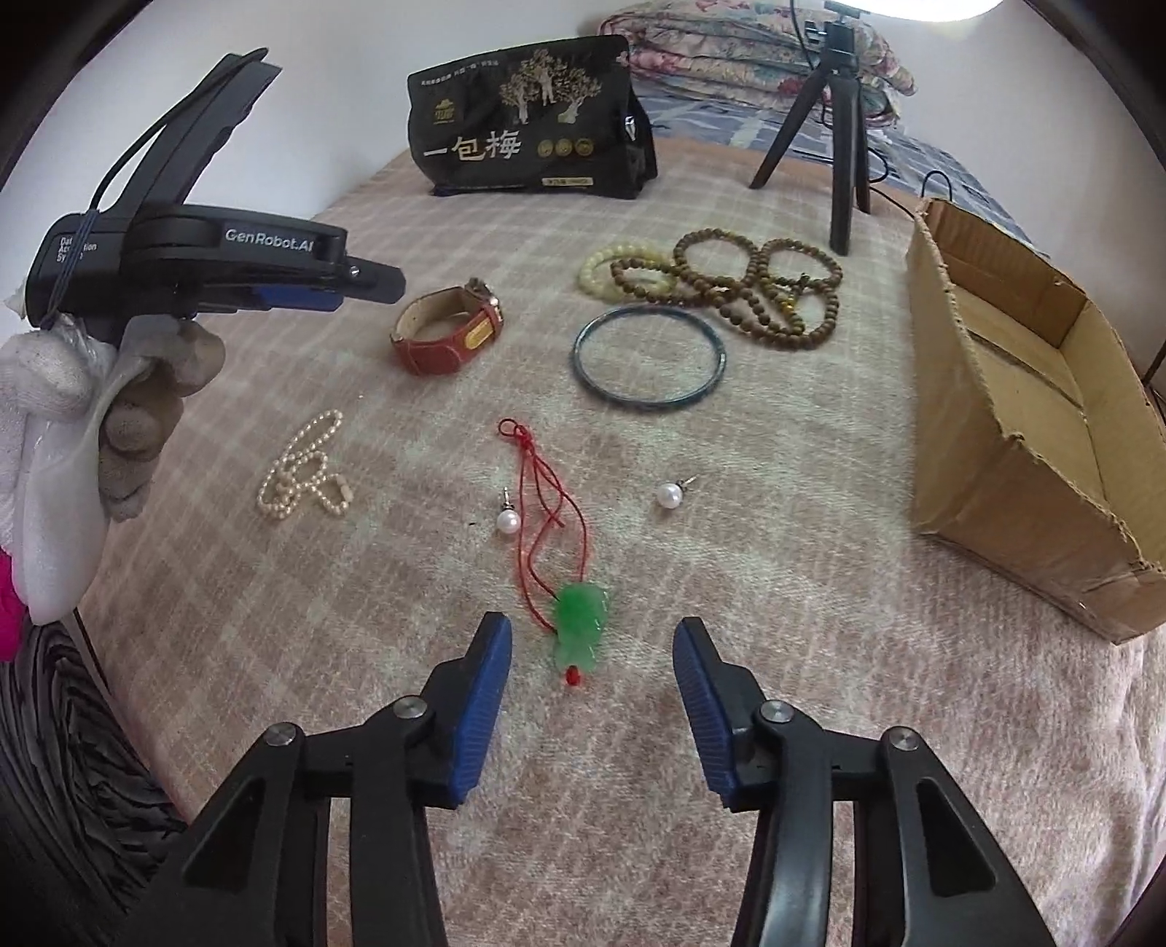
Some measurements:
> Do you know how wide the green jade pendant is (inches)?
0.6 inches
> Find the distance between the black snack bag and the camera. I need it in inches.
11.1 inches
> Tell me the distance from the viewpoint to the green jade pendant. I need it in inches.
5.4 inches
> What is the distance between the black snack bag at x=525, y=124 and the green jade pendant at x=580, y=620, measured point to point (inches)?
15.7 inches
